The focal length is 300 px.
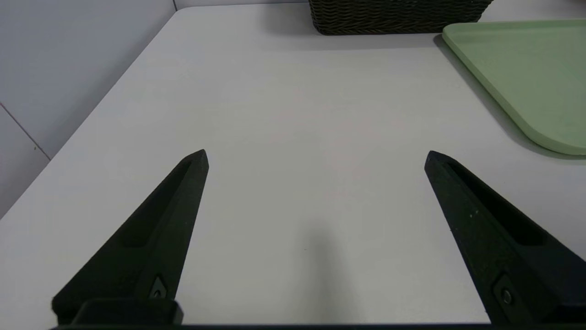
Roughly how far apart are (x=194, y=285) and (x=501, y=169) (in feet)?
0.80

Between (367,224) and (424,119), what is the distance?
0.14 metres

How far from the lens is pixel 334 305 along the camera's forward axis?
0.17 meters

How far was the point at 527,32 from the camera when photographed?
0.41 m

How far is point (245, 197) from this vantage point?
0.733ft

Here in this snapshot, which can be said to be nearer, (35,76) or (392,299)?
(392,299)

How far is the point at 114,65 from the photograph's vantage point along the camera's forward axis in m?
0.38

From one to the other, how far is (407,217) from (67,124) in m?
0.33

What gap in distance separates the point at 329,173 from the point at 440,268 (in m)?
0.10

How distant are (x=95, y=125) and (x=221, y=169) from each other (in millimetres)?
155

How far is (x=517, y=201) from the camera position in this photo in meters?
0.21

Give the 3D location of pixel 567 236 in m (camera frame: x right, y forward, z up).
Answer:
(0.179, 0.190, -0.045)

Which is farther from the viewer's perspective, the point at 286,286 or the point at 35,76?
the point at 35,76

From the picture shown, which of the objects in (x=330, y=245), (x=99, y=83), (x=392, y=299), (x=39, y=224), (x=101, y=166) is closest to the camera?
(x=392, y=299)

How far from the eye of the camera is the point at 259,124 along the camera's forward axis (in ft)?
0.94

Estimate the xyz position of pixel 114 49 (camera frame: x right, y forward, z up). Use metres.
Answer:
(-0.229, 0.376, 0.151)

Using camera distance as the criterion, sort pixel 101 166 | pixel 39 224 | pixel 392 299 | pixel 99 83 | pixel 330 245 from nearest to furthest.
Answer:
pixel 392 299 < pixel 330 245 < pixel 39 224 < pixel 101 166 < pixel 99 83

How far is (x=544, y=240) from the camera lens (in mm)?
75

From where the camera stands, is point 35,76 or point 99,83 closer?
point 35,76

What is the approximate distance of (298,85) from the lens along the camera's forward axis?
1.100 feet

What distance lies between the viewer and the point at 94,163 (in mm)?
256

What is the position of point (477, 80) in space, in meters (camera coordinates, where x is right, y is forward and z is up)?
(0.209, 0.330, 0.097)

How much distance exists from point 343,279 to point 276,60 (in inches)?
11.59
